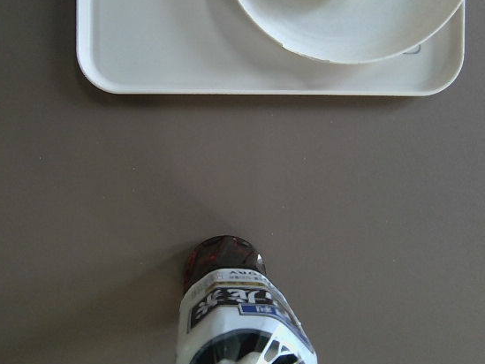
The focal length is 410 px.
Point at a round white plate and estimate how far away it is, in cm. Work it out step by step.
Position in the image: (370, 24)
Edge pixels: (246, 11), (454, 11)
Apparent size = 454 - 246 = 208 px
Actual size ~ 15.9 cm
Distance from the camera = focal length * actual size / apparent size = 410 * 15.9 / 208 = 31.3 cm
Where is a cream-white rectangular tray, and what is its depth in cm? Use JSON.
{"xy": [163, 26], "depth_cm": 33.4}
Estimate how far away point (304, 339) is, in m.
0.180
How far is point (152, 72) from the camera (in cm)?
33.5
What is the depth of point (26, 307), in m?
0.341
